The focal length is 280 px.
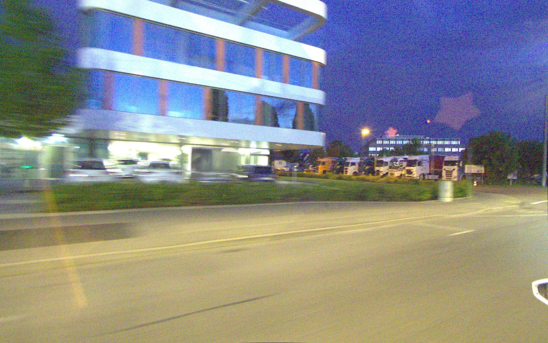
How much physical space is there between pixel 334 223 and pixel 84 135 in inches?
774

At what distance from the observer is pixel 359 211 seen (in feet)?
35.2

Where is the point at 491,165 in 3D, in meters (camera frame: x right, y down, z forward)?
(26.82, -1.02, 35.03)

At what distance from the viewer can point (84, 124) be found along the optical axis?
1685 centimetres

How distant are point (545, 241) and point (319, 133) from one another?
18.8m

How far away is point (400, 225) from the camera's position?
29.3 feet

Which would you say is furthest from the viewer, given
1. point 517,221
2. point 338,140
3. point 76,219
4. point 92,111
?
point 338,140

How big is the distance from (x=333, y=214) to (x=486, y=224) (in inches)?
188

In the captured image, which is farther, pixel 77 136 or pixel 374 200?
pixel 77 136

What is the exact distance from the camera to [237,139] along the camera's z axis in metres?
21.2

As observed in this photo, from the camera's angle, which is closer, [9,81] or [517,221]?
[517,221]

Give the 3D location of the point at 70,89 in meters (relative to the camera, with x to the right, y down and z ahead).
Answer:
(-8.89, -3.49, 12.15)

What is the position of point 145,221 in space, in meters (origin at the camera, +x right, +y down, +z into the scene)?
(-3.76, 1.34, 8.11)

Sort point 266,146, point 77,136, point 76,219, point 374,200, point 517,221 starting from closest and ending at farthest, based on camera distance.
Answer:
point 76,219, point 517,221, point 374,200, point 77,136, point 266,146

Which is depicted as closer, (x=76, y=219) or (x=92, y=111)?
(x=76, y=219)

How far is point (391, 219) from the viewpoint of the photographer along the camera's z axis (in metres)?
9.55

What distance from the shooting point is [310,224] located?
8273mm

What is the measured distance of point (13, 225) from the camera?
23.5ft

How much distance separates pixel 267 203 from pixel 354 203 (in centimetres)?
420

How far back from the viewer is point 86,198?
29.8ft

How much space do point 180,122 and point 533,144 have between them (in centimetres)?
4616

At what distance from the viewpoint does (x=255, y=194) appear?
1296cm

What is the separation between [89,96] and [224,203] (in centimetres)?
831
